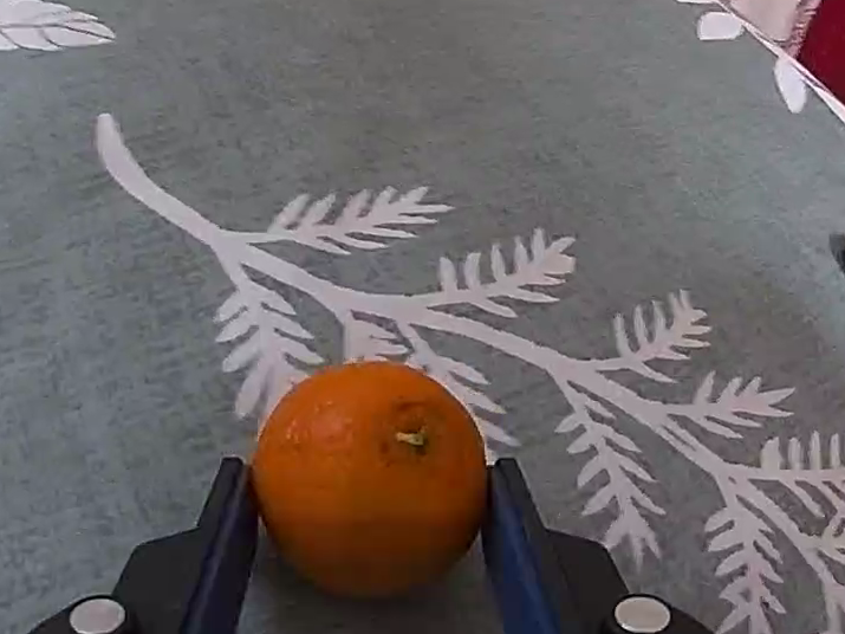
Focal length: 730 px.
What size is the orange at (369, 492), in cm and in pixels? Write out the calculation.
Actual size ≈ 3.7 cm
Edges: (369, 362), (369, 596)
Apparent size = 596 − 362 = 234 px
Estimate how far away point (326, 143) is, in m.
0.198
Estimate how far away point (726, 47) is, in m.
0.273
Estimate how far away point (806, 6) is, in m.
0.797
